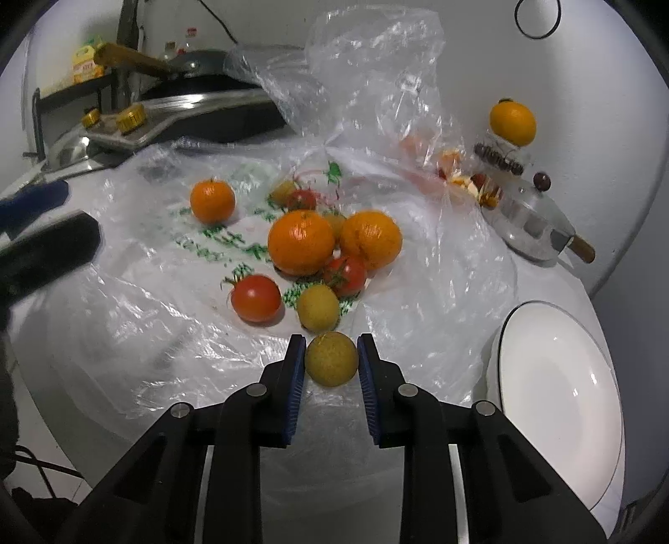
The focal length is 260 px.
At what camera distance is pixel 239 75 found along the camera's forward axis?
1.080ft

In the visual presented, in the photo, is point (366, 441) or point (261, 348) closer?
point (366, 441)

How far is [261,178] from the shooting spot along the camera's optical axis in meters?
0.23

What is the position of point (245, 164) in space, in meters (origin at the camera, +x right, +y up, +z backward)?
(-0.086, 0.112, -0.237)

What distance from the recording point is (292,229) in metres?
0.16

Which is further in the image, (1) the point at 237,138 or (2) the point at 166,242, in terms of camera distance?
(1) the point at 237,138

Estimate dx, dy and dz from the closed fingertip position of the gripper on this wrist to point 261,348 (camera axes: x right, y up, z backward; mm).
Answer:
(-38, -4, -4)

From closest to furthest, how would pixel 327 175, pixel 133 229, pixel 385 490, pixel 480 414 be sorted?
pixel 480 414 → pixel 385 490 → pixel 133 229 → pixel 327 175

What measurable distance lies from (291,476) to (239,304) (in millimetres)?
94

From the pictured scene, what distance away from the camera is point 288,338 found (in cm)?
14.1

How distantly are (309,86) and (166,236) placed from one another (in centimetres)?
28.1

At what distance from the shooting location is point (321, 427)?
0.11 m

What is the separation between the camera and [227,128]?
1.040ft

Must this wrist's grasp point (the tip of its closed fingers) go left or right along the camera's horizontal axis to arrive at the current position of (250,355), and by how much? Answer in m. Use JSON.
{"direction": "left", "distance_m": 0.044}

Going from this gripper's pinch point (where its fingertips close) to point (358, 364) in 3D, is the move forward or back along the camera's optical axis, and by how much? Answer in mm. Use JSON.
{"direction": "back", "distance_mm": 22}

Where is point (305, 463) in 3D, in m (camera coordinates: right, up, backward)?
(-0.011, -0.086, -0.093)

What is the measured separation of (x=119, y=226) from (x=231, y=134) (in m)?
0.25

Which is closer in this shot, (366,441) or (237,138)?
(366,441)

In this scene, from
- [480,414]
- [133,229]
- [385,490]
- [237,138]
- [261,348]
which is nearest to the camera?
[480,414]

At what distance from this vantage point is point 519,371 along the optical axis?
137 mm

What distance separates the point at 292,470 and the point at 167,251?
171 mm

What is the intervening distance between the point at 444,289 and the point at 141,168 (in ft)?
0.87

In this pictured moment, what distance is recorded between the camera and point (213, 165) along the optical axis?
0.727ft

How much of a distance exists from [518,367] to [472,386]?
52 millimetres

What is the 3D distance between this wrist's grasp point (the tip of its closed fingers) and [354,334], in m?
0.02

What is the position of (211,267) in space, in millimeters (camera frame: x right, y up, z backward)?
(-83, 5, -168)

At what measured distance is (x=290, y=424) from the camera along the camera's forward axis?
6.8cm
